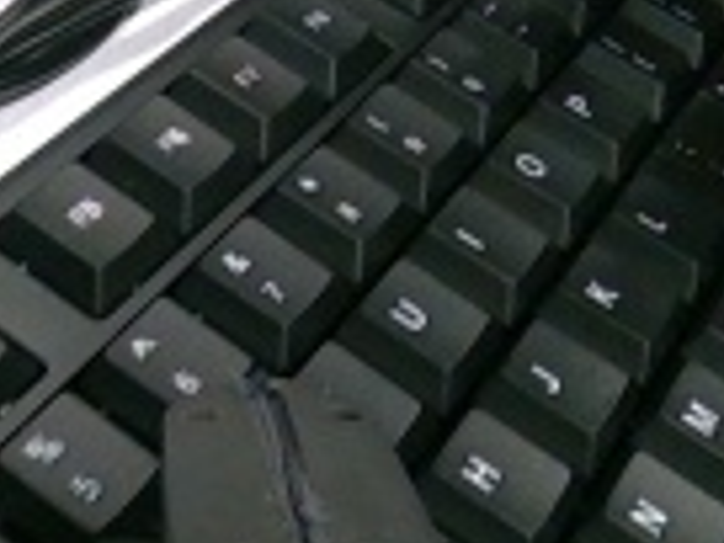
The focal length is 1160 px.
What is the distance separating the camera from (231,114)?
0.167 m

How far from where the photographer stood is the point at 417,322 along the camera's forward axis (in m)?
0.152

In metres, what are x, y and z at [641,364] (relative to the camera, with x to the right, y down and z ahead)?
(0.036, 0.013, 0.162)

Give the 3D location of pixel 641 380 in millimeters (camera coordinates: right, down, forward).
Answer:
(36, 15, 162)

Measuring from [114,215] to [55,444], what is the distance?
3.5cm

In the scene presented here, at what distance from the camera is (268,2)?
191mm

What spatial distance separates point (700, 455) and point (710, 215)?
1.77 inches

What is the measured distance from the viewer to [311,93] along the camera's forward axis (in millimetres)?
176

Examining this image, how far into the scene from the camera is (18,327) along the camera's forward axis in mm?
136

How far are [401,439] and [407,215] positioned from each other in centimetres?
3.8

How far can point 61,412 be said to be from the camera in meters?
0.126

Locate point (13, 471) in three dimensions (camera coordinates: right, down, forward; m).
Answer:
(-0.038, 0.021, 0.120)

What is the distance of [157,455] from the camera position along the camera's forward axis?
0.130 metres

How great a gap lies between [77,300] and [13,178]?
2.1cm

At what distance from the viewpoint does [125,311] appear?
5.58 inches

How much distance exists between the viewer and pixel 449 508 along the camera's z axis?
13.6cm

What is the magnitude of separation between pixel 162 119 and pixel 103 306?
1.25 inches
